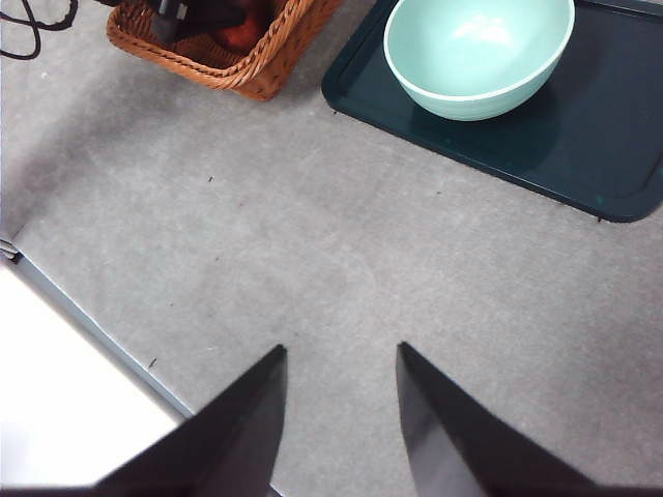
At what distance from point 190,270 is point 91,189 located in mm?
154

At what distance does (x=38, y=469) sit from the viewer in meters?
0.354

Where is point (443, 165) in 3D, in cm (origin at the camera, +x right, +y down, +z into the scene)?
(7.7, -6.1, 34.5)

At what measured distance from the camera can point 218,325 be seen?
0.352 meters

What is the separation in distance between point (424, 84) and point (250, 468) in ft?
1.040

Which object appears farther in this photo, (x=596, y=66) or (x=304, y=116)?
(x=304, y=116)

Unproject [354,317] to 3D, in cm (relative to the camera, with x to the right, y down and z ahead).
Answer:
(1.0, 4.9, 32.1)

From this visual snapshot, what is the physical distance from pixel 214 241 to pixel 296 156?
97mm

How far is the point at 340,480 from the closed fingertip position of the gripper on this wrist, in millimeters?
199

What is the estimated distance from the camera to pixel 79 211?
1.453 feet

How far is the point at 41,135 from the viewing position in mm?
503

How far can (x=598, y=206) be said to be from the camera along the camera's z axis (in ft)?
0.961

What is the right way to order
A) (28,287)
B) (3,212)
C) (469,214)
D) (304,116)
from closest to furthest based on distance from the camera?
(469,214) < (304,116) < (28,287) < (3,212)

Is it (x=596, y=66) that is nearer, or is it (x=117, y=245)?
(x=596, y=66)

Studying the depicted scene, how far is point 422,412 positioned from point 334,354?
22.7 centimetres

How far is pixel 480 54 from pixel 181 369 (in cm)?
33.0

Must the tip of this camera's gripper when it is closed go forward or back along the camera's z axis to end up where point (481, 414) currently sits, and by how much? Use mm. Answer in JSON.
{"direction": "back", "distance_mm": 38}

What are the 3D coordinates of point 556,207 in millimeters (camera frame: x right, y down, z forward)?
(142, -26, 308)

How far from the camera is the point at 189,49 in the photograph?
0.463 metres

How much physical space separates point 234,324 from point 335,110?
0.194 m

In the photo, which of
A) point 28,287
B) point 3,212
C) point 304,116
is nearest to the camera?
point 304,116

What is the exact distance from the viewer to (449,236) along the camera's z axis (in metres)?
0.323

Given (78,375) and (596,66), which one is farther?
(78,375)

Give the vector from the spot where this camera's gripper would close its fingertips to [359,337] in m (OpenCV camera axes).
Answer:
(0.013, 0.031, 0.192)

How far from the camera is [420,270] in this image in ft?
1.050

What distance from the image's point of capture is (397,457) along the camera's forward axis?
0.282 m

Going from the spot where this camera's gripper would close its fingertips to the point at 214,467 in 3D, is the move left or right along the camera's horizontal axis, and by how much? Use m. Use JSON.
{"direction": "left", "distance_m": 0.020}
